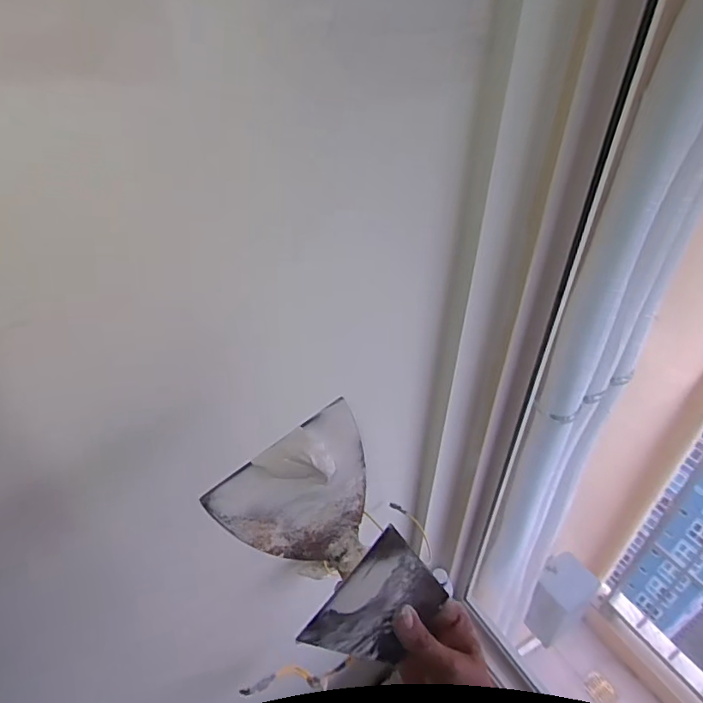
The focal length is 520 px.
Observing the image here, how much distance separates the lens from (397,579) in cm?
41.6

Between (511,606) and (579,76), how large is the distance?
46.28 inches

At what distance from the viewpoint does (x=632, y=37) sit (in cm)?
43.8

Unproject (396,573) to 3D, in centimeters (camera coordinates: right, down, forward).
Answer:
(3.6, 17.7, 41.4)

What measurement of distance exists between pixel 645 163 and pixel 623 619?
5.831 ft

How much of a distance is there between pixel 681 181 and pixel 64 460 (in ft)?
2.345

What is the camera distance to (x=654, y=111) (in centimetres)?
55.0

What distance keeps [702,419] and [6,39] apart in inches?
65.99

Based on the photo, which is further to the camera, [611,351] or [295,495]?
[611,351]

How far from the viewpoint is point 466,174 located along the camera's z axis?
513 mm

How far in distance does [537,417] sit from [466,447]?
128mm

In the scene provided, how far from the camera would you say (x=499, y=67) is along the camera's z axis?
44.7cm

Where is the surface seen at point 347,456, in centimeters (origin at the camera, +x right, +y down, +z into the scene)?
(-0.3, 9.3, 45.7)

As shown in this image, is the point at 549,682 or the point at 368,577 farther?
the point at 549,682

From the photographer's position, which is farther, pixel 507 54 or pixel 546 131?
pixel 546 131

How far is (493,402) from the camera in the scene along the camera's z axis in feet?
2.364

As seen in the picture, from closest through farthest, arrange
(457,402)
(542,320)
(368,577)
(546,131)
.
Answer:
(368,577)
(546,131)
(542,320)
(457,402)

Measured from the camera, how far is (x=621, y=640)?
182.3cm

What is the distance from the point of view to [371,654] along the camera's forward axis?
1.392 feet

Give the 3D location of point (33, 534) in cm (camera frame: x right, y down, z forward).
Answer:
(-30.7, 17.6, 49.9)

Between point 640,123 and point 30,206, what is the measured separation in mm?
590

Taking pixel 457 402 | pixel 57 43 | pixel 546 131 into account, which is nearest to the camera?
pixel 57 43

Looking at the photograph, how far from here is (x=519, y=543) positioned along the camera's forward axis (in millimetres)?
1088
